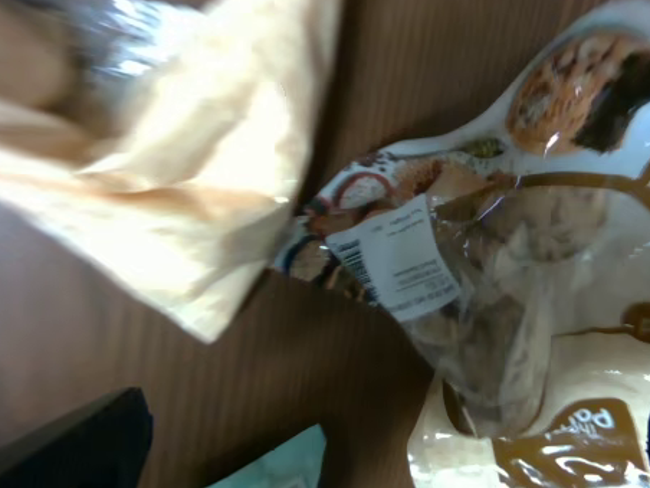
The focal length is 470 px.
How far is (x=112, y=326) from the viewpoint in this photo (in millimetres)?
190

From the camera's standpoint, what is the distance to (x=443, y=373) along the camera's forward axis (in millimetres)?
177

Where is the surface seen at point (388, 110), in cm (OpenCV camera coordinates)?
(2.6, -5.5, 18.9)

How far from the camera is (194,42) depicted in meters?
0.14

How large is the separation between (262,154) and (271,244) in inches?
1.47

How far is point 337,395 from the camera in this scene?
0.754 ft

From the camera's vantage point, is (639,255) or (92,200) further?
(639,255)

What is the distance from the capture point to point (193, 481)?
22.4cm

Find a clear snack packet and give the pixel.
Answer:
(483,307)

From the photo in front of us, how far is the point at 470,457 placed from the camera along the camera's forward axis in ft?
0.77

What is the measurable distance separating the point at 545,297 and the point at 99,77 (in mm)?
175

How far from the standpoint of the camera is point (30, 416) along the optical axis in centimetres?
19.4

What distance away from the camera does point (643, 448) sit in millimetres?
201

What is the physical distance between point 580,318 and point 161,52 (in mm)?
180

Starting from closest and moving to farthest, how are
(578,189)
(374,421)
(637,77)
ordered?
(637,77) → (578,189) → (374,421)

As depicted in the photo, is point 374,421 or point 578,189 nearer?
point 578,189

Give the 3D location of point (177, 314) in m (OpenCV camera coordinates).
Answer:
(-0.055, 0.026, 0.180)

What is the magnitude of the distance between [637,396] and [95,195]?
0.22m
